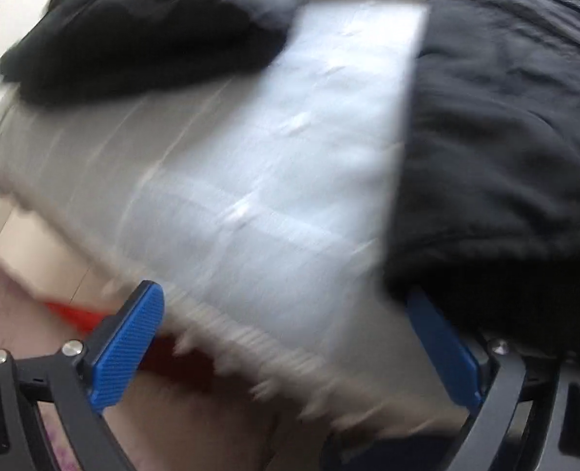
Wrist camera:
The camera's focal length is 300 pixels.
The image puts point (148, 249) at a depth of 15.3 centimetres.
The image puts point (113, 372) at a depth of 7.0 centimetres.
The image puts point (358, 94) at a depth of 18.0 centimetres.
